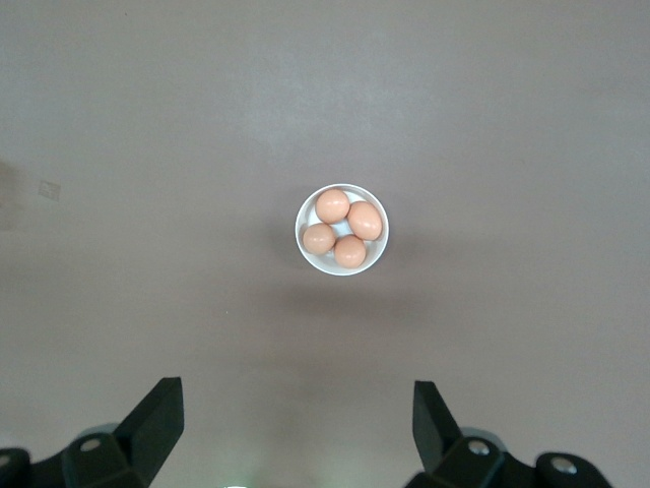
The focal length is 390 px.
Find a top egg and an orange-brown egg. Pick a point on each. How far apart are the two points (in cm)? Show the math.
Top egg: at (332, 203), depth ~ 49.7 cm
Orange-brown egg: at (364, 219), depth ~ 50.2 cm
Gap across the image ~ 4.4 cm
Depth gap = 50.2 - 49.7 = 0.5 cm
Total distance = sqrt(gap across the image**2 + depth gap**2) = sqrt(4.4**2 + 0.5**2) = 4.4 cm
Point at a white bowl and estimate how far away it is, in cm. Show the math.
Position in the image: (326, 263)
Opposite edges: (296, 229), (388, 229)
Size in the image = 388 - 296 = 92 px
Physical size ~ 12.0 cm
Distance = focal length * physical size / size in the image = 390 * 12.0 / 92 = 50.9 cm
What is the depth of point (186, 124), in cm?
52.9
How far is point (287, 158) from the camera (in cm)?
53.4
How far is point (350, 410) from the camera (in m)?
0.61
